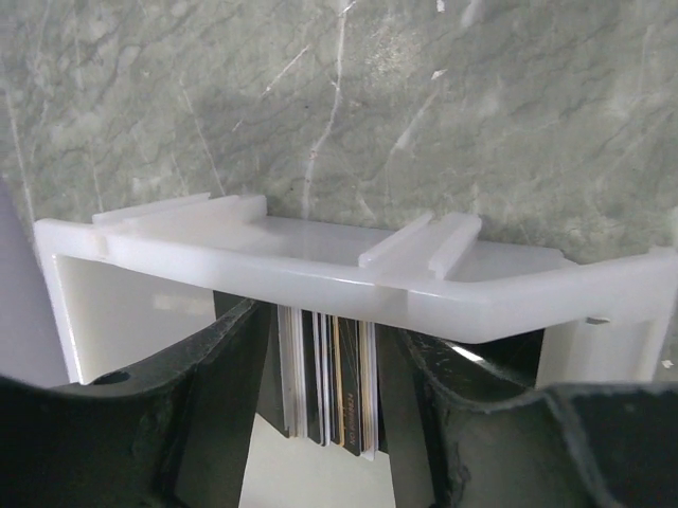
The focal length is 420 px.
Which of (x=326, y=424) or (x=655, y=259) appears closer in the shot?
(x=655, y=259)

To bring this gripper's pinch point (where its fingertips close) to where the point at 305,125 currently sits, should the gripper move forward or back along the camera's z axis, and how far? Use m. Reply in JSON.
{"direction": "forward", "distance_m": 0.018}

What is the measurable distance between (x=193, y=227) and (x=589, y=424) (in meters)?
0.13

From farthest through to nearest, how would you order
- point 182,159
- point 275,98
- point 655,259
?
point 182,159
point 275,98
point 655,259

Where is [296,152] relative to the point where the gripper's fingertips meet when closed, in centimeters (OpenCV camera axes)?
(-1.9, -6.2, 2.4)

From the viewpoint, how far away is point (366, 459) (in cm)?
20.1

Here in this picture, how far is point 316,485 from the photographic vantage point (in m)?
0.22

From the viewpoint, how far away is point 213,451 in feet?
0.29

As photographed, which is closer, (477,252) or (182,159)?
(477,252)

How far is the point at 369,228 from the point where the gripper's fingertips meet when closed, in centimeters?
3.7

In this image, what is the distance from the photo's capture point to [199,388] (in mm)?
80

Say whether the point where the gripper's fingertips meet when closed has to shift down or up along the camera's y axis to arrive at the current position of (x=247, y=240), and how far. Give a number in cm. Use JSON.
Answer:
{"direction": "up", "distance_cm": 2.4}

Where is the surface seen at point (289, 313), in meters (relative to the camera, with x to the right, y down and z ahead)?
(-0.020, 0.023, 0.171)

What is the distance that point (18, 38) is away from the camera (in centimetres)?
23.7

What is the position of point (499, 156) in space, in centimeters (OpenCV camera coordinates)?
(5.4, -3.4, 13.8)

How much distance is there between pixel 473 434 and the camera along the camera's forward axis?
0.05m

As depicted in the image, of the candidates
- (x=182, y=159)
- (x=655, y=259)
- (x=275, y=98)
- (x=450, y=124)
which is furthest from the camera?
(x=182, y=159)

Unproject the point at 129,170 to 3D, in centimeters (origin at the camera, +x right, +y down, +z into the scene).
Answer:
(-11.3, -4.7, 22.3)

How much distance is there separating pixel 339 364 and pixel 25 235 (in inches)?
10.48

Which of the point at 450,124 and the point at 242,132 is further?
the point at 242,132

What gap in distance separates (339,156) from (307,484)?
176 millimetres

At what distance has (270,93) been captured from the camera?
17.1 centimetres

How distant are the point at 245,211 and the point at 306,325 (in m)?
0.05

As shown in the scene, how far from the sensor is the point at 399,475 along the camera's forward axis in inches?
3.80

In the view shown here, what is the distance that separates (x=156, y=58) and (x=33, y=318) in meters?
0.23

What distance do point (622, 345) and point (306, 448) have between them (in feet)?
0.55

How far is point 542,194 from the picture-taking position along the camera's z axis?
0.14m
